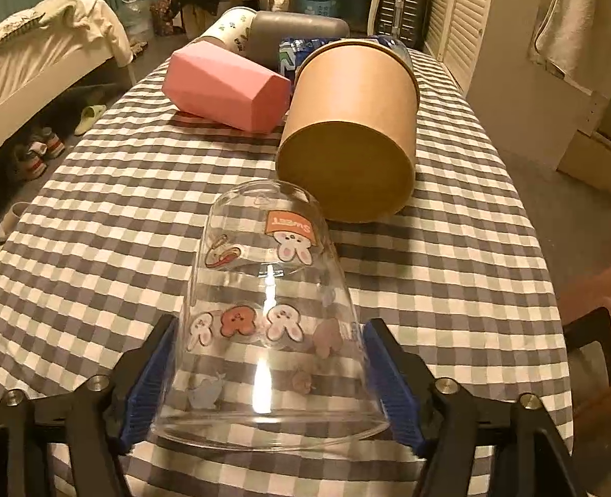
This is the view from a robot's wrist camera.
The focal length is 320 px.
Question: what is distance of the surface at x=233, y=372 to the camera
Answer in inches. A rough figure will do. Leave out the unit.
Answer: 3

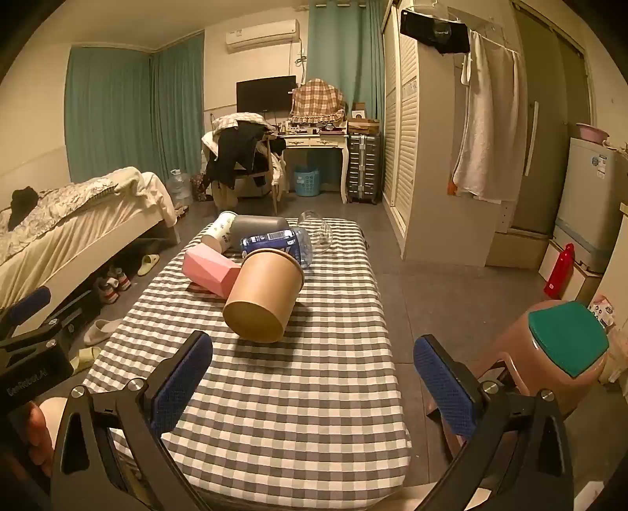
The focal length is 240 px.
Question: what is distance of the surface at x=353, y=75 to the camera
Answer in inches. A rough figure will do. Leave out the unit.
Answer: 81

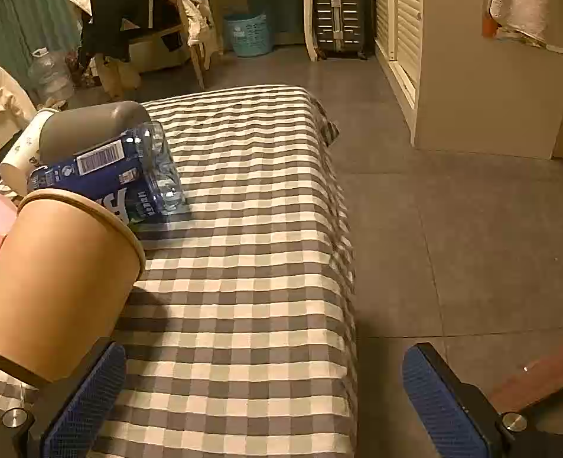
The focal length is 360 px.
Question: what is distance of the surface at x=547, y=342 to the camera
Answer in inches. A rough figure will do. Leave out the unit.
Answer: 26

